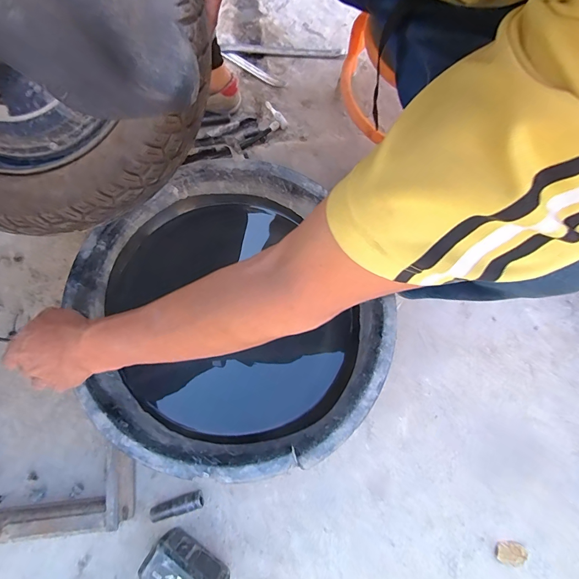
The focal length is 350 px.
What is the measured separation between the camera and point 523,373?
0.604 metres

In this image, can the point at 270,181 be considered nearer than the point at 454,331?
Yes

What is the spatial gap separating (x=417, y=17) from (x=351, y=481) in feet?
2.024

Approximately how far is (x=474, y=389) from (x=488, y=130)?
55.7cm

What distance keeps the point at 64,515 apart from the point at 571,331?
0.876 metres

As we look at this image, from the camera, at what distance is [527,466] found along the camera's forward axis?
0.569 metres

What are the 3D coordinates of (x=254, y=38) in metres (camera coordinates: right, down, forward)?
(-0.082, -0.577, 0.813)

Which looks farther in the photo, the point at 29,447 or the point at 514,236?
the point at 29,447

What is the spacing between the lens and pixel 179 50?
9.61 inches

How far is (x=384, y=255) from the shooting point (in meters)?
0.197

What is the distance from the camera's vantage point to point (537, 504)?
0.554 m

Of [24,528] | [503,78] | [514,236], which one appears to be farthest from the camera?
[24,528]

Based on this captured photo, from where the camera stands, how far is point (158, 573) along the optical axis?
0.471m

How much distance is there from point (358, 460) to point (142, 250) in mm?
491

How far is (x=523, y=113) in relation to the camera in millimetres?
136

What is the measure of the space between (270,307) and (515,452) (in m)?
0.556

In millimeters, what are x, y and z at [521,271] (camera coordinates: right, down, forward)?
(118, -9, 180)

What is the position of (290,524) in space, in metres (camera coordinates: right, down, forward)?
(0.001, 0.367, 0.553)

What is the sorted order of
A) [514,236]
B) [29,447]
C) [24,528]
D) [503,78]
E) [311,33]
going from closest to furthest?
[503,78]
[514,236]
[24,528]
[29,447]
[311,33]

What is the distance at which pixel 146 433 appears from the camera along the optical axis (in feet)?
1.542

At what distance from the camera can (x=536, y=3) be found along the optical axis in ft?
0.470

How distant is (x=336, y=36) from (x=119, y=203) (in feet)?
2.325

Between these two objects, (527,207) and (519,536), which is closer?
(527,207)
